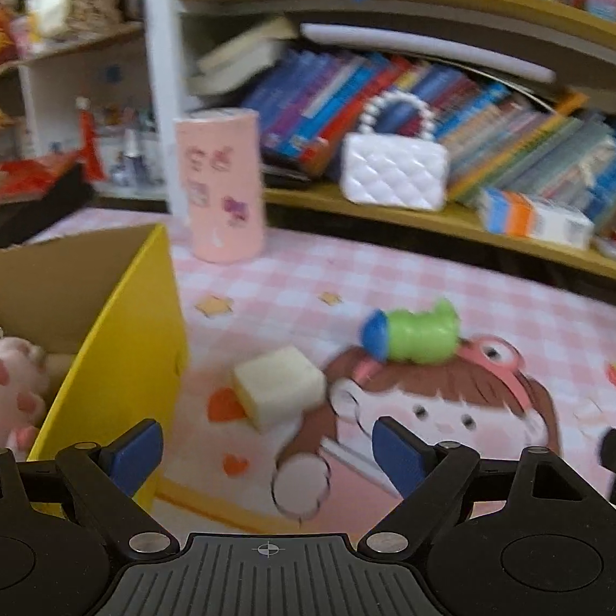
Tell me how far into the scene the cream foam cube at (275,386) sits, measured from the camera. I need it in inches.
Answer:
10.1 in
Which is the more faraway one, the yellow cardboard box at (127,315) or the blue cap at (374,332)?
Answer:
the blue cap
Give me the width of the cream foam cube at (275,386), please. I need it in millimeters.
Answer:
56 mm
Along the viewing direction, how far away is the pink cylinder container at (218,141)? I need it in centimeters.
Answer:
35.8 cm
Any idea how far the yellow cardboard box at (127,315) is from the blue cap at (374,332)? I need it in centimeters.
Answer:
17.8 cm
